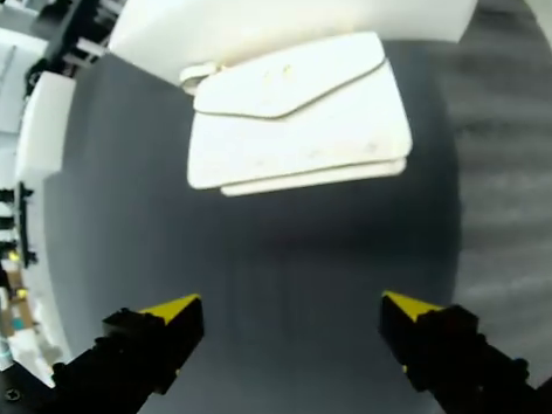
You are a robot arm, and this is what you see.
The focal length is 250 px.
Which has the lower depth value, point <131, 137> or the bag near <296, 114>?
A: the bag near <296, 114> B: point <131, 137>
A
nearer the camera? point <140, 95> or point <250, 176>
A: point <250, 176> B: point <140, 95>
A
Distance from camera to point <133, 42>: does it exceed 10 centimeters?
A: No B: Yes
B
Who's closer to the camera, point <301, 11> or point <347, 335>?
A: point <347, 335> B: point <301, 11>
B
